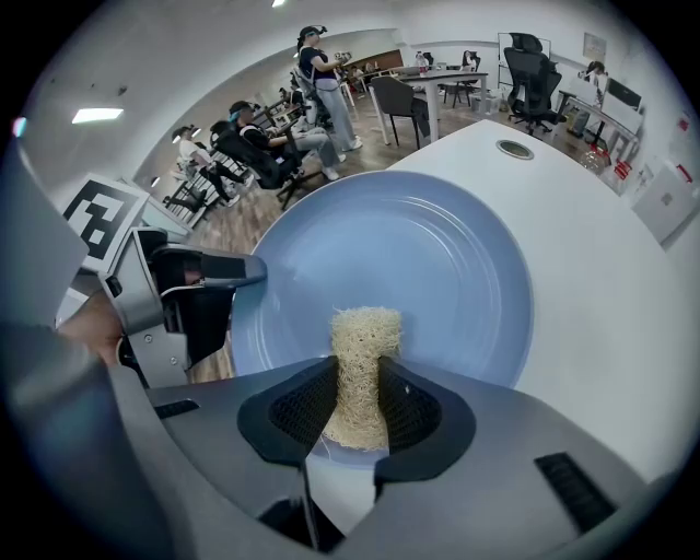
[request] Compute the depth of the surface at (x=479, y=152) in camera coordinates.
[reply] 18.1 centimetres
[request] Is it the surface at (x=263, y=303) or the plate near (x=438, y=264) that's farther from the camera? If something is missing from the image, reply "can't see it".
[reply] the surface at (x=263, y=303)
